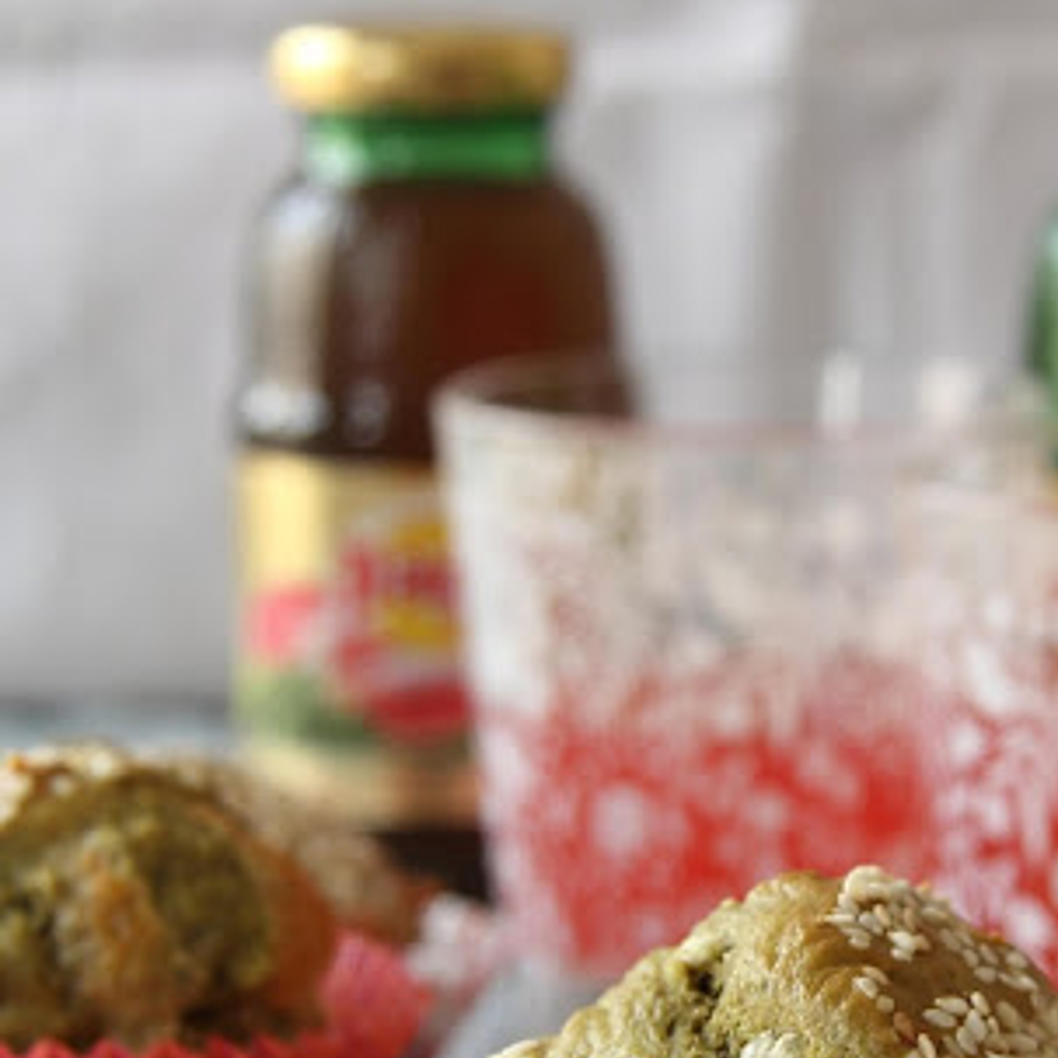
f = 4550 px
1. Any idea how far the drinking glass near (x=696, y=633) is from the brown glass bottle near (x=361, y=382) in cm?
It's about 6.8cm.
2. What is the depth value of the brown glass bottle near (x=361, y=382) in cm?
Roughly 62.0cm from the viewpoint.
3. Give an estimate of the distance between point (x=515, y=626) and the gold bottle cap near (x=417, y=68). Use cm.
Approximately 7.7cm.
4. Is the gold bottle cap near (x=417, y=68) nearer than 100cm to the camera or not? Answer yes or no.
Yes.
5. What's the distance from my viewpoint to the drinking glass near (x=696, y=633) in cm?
Depth: 58.8cm.
